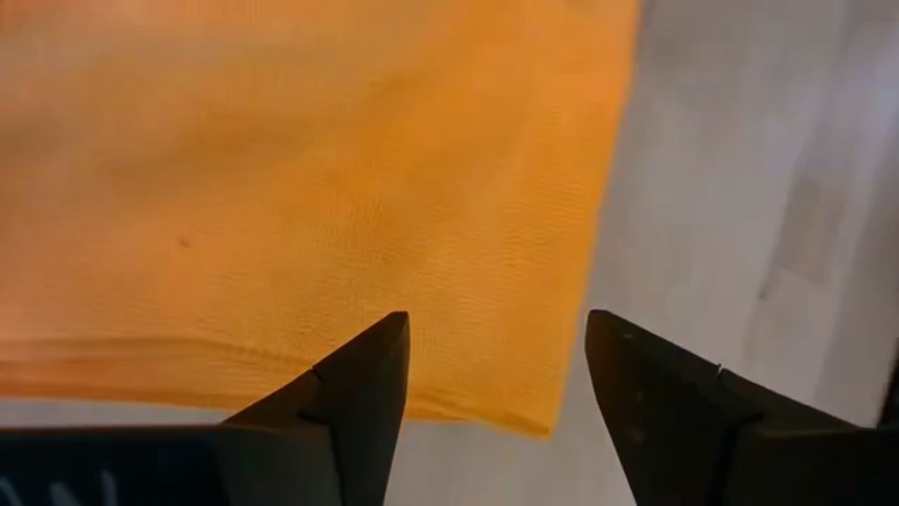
| delta to the orange towel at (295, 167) (gripper frame) | 61 millimetres to the left, 33 millimetres up, 51 millimetres forward |
